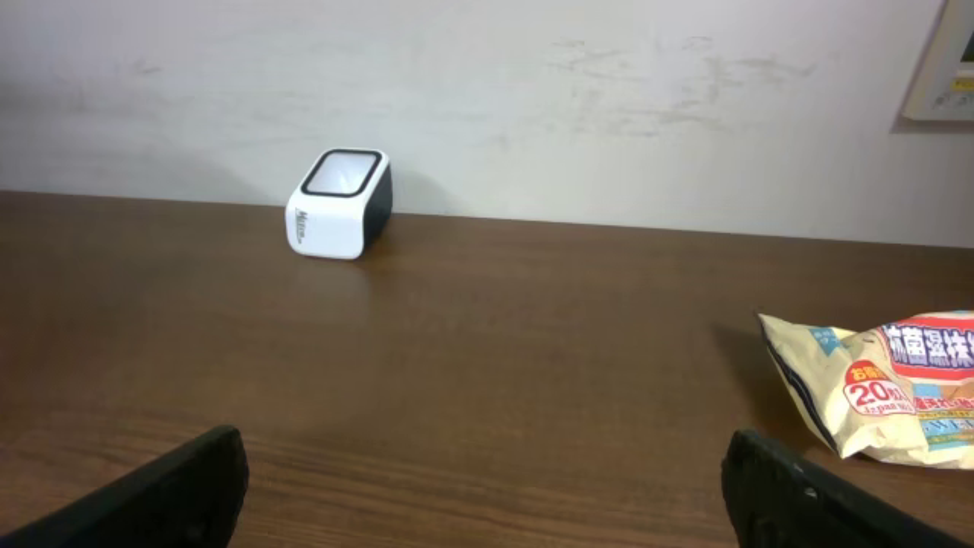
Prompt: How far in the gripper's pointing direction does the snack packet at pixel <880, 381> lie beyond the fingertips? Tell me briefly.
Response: I'd say 17.0 cm.

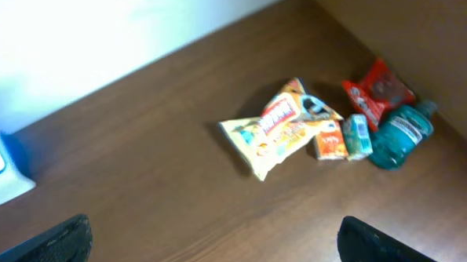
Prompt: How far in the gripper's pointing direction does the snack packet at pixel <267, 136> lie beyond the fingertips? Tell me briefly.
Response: I'd say 36.4 cm.

